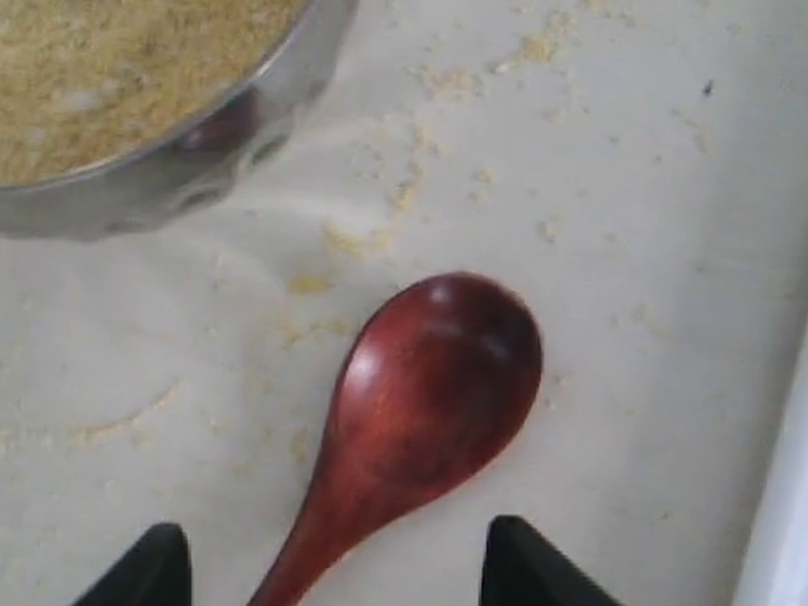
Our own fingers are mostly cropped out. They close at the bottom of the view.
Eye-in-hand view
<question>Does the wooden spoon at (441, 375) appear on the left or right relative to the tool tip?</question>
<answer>Right</answer>
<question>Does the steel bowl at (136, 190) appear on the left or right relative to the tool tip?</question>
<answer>Left</answer>
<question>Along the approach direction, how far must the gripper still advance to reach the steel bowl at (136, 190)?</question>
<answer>59 mm</answer>
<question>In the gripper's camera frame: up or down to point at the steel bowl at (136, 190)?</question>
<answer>Up</answer>
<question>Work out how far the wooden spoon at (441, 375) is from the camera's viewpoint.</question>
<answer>185 mm</answer>
